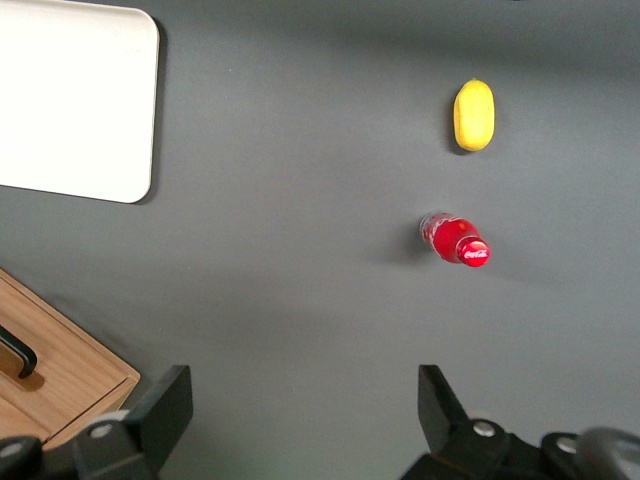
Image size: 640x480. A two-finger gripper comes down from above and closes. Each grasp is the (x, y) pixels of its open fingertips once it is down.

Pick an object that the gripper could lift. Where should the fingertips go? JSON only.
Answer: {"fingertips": [[444, 126], [496, 123]]}

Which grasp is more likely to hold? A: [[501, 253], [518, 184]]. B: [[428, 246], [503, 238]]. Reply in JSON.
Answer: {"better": "B", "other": "misses"}

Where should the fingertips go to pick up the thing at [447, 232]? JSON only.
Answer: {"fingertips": [[447, 269], [477, 224]]}

